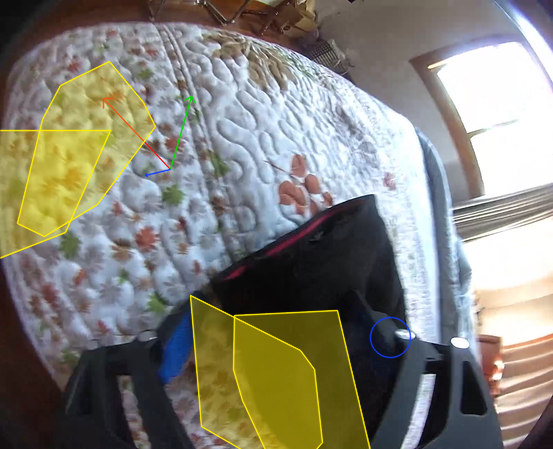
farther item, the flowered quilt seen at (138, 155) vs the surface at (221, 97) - the surface at (221, 97)
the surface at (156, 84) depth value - 4.1 inches
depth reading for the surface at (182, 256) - 4.3 inches
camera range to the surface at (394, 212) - 14.8 inches
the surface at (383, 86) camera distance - 55.0 inches
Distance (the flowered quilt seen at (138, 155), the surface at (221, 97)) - 3.2 inches
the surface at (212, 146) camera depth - 5.1 inches
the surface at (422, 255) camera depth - 23.9 inches
